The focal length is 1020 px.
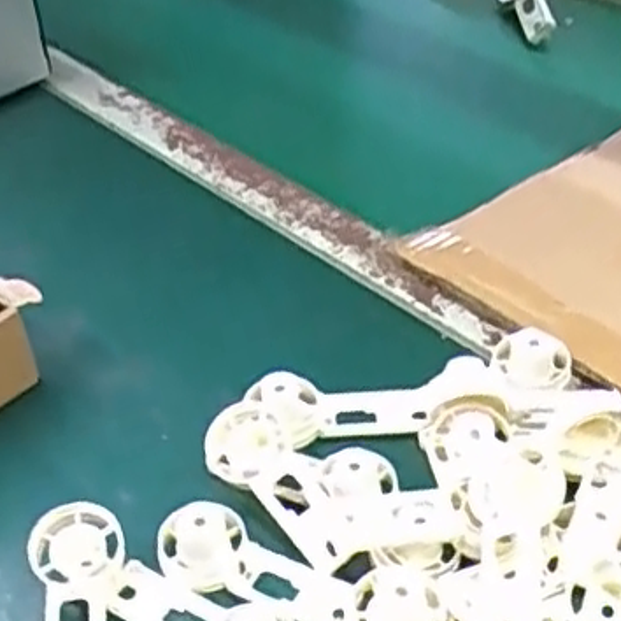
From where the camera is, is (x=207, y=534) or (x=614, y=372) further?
(x=614, y=372)

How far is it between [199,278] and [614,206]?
0.290 metres

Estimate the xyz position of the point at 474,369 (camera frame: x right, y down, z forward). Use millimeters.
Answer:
(79, 29, 494)

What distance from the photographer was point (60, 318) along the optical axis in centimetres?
57.5

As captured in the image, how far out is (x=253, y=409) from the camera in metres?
0.474

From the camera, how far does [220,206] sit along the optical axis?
661 millimetres

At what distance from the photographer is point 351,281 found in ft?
1.988

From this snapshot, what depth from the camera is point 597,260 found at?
0.647 metres

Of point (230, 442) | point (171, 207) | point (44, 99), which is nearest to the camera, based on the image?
point (230, 442)

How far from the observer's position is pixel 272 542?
450mm

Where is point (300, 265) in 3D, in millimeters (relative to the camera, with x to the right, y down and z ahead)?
(-6, -26, 618)

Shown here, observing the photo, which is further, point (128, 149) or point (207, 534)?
point (128, 149)

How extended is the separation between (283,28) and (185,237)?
0.474m

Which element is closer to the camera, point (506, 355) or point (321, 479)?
point (321, 479)

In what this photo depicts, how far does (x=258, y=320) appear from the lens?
1.877 feet

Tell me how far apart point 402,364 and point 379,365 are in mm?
13

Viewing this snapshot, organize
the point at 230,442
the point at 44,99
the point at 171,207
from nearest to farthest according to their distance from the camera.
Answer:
the point at 230,442
the point at 171,207
the point at 44,99

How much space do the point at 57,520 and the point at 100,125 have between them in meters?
0.382

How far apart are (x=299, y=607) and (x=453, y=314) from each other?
0.692 feet

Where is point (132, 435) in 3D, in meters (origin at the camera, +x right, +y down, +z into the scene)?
(-0.089, 0.063, 0.507)

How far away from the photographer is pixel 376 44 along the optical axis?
0.959 meters

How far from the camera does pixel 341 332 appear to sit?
582mm

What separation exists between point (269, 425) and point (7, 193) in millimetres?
305
